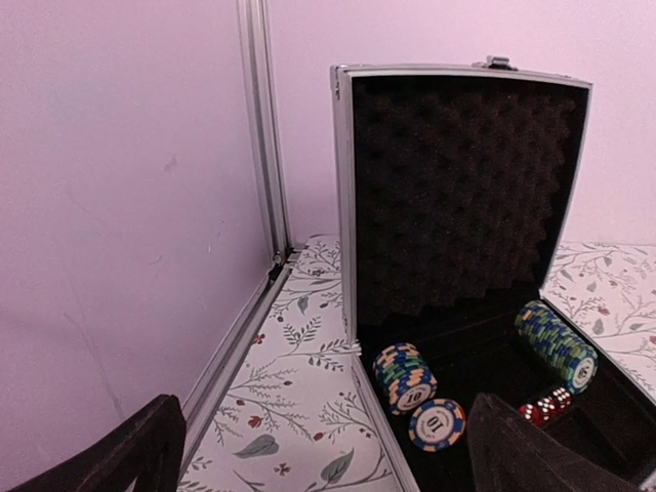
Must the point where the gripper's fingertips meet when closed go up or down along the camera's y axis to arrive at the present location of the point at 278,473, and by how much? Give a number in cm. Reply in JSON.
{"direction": "down", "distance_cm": 11.0}

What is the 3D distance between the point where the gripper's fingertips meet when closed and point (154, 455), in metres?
0.05

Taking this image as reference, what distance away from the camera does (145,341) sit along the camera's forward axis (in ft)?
0.87

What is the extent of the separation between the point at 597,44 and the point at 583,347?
402 mm

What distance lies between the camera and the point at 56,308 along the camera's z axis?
179mm

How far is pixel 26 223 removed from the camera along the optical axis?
15.6 centimetres

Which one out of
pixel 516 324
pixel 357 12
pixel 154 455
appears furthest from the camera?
pixel 357 12

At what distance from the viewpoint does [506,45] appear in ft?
1.19

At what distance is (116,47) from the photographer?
207mm

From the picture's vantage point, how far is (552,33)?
336 millimetres

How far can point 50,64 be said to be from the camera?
0.506 ft

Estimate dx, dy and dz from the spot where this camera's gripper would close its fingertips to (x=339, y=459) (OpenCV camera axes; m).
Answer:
(0.010, 0.102, 0.121)

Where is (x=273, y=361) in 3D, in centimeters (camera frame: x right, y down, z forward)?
(-4.8, 11.1, 30.8)

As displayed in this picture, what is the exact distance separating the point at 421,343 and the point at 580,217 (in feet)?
1.22

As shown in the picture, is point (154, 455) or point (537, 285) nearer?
point (154, 455)

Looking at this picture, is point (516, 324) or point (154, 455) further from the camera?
point (516, 324)

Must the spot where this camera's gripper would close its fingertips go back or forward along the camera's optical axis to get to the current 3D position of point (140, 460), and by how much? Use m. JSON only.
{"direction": "back", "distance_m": 0.026}

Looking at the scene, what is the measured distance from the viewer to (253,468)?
0.21m

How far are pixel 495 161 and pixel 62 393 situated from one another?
0.34 meters

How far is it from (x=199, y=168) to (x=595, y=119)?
51.8cm

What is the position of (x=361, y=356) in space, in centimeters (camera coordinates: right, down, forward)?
(2.8, 9.1, 26.6)

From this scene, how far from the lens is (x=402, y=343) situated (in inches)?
10.23

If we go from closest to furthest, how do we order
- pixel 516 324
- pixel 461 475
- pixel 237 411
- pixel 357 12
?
pixel 461 475 < pixel 237 411 < pixel 516 324 < pixel 357 12

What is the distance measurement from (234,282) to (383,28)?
0.38 m

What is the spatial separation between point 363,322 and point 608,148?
44.0cm

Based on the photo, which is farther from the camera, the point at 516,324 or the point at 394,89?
the point at 516,324

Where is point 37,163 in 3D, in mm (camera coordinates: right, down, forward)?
(-176, -48, 160)
